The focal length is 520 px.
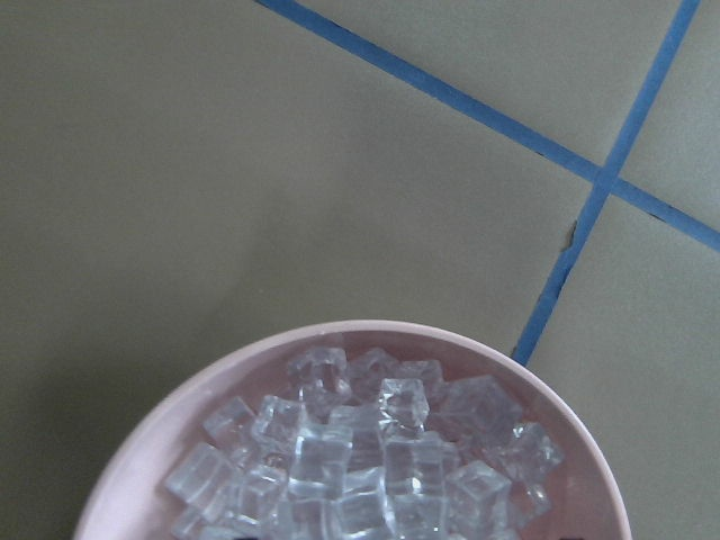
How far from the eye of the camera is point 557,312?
11.58 inches

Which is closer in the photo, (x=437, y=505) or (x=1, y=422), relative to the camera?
(x=437, y=505)

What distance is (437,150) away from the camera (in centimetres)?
28.7

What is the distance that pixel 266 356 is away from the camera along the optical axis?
0.200m

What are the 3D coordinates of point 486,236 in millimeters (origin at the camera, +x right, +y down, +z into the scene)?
(70, -18, 290)

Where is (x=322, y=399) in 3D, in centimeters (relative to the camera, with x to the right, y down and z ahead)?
(-1.7, 5.8, 22.9)

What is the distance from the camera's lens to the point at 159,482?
0.733 feet

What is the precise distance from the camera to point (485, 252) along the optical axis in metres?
0.290

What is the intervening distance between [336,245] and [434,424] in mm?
107

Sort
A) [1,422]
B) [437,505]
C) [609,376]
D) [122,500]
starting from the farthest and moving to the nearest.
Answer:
[609,376] > [1,422] > [437,505] > [122,500]

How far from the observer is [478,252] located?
289 millimetres

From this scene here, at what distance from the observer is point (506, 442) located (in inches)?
8.67

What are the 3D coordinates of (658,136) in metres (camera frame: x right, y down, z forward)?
(0.172, -0.076, 0.300)

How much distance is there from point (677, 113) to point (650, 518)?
0.774 ft

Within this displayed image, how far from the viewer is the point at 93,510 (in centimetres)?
17.1

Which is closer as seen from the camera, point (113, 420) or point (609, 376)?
point (113, 420)

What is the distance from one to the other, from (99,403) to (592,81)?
0.321 meters

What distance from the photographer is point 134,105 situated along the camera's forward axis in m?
0.271

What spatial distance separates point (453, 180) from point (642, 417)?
0.576ft

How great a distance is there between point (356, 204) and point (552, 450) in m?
0.153

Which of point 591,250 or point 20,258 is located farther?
point 591,250

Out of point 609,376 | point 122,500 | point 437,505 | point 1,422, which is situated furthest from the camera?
point 609,376

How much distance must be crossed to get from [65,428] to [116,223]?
109mm
